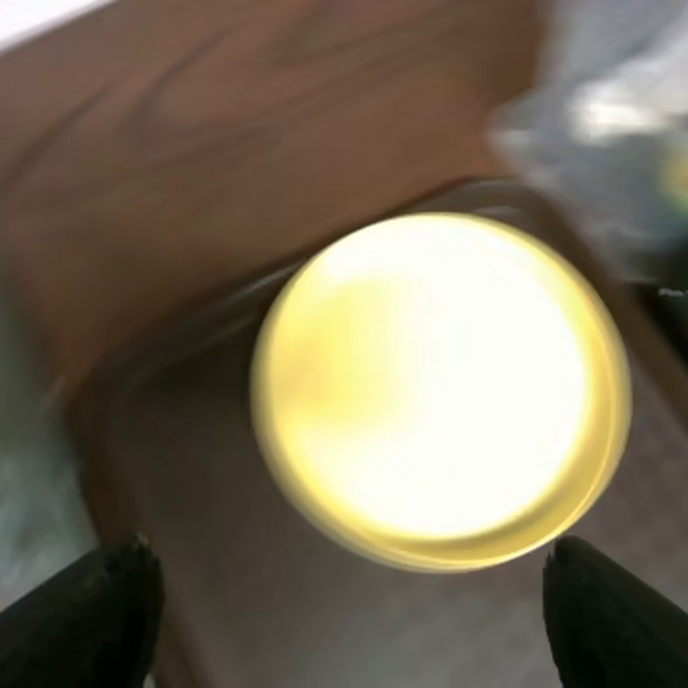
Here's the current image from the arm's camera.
(1) Can you tell me the distance from the gripper's fingers to the brown tray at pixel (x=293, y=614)?
A. 45.7cm
B. 10.8cm
C. 5.2cm
D. 22.2cm
Solution: D. 22.2cm
(2) Can you tell me the distance from the gripper's fingers to the yellow plate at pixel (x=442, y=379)?
A. 13.5cm
B. 24.5cm
Solution: B. 24.5cm
